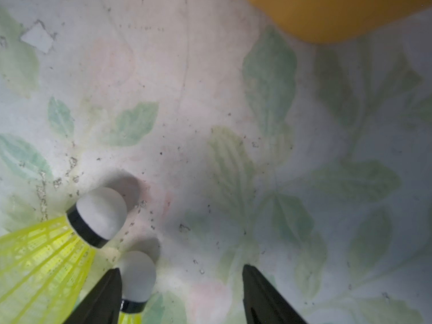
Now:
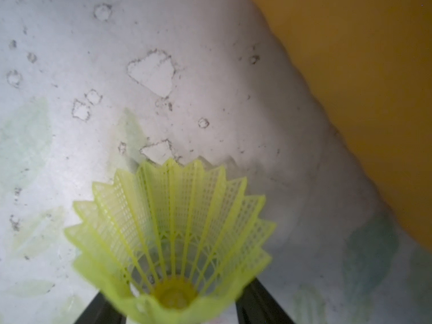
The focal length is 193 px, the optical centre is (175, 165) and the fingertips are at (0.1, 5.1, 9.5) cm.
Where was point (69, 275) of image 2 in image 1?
[2, 177]
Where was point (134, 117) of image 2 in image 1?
[2, 8]
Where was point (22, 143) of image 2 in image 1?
out of view
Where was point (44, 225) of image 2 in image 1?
out of view
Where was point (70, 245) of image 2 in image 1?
out of view
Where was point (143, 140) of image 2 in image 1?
[18, 28]
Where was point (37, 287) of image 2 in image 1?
out of view
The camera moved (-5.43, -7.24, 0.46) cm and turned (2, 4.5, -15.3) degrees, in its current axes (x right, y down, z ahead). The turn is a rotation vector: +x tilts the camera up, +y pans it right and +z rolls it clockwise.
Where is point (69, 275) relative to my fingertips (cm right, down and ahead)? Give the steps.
Match in image 1: (2, 177)
Lens distortion: small
With the camera's turn undone = (2, 177) rotated by (-2, -4.5, 15.3) degrees = (-25, 133)
Shift in y = 133 - 275 = -142 px
Pixels from centre = 133 - 165 = -32 px
Depth = (focal length * move down - pixels from centre * move ahead) / shift = (193 * (-7.24) - (-32) * 0.46) / (-142) = (-1397.32 - (-14.72)) / (-142) = -1382.6 / (-142) = 9.7 cm
Right of the camera: about -5.4 cm
Down from the camera: about 5.2 cm
From the fingertips = (right, down, depth) - fingertips = (-5.4, 5.2, 9.7) - (0.1, 5.1, 9.5) = (-5.5, 0.1, 0.2) cm
Between the fingers? no
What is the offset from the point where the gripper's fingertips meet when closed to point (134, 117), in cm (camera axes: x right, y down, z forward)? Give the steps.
Match in image 1: (2, 8)
Lens distortion: small
With the camera's turn undone = (2, 8) rotated by (-2, -4.5, 15.3) degrees = (29, -34)
Shift in y = -34 - 117 = -151 px
Pixels from centre = -34 - 165 = -199 px
Depth = (focal length * move down - pixels from centre * move ahead) / shift = (193 * (-7.24) - (-199) * 0.46) / (-151) = (-1397.32 - (-91.54)) / (-151) = -1305.78 / (-151) = 8.6 cm
Right of the camera: about -1.9 cm
Down from the camera: about -2.0 cm
From the fingertips = (right, down, depth) - fingertips = (-1.9, -2.0, 8.6) - (0.1, 5.1, 9.5) = (-2.0, -7.1, -0.9) cm
Between the fingers? no
